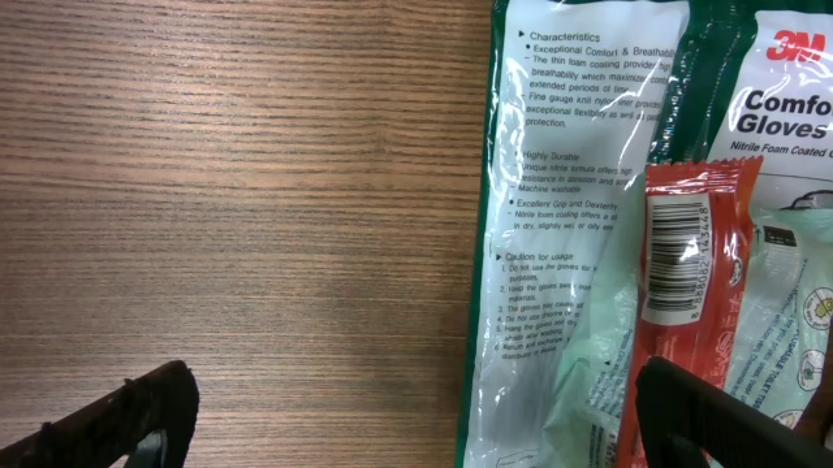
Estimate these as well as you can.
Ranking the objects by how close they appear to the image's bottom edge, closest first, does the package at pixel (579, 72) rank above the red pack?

No

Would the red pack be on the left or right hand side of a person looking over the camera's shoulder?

Right

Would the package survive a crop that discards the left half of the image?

Yes

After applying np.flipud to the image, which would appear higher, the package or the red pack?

The red pack

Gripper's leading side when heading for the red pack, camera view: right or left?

Right

